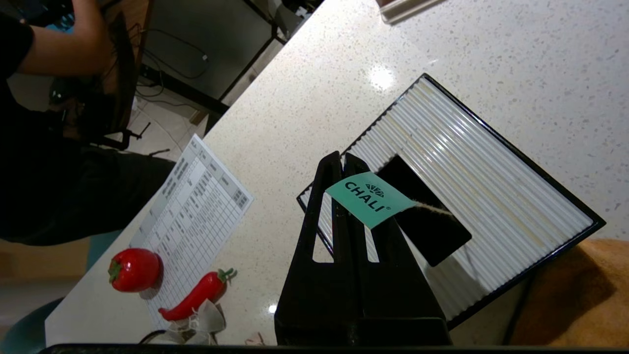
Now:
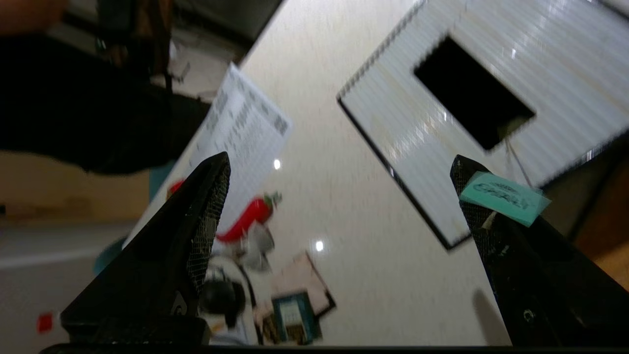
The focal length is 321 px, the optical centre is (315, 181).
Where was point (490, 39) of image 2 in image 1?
[431, 164]
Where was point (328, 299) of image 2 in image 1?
out of view
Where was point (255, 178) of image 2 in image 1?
[210, 249]
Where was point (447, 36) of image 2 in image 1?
[396, 154]
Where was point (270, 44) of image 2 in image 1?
[234, 119]
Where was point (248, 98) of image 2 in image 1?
[208, 168]
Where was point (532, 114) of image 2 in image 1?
[468, 234]
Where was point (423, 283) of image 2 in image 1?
out of view
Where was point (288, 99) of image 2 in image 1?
[249, 174]
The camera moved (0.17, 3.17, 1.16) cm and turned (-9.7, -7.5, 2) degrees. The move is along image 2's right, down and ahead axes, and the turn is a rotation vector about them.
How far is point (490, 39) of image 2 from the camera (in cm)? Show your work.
Same point in image 1: (431, 164)
Lens distortion: small
Corrected for the turn = (431, 164) rotated by (9.7, 7.5, -2) degrees = (483, 100)
Disparity in y = 100 - 39 = 61 px
Pixels from centre = 100 - 181 = -81 px
Depth = (focal length × move down - pixels from centre × move ahead) / disparity = (321 × 3.17 - (-81) × 1.16) / 61 = (1017.57 - (-93.96)) / 61 = 1111.53 / 61 = 18.2 cm
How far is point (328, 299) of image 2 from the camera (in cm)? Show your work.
Same point in image 1: out of view, so can't triangulate
Depth ≈ 42.3 cm
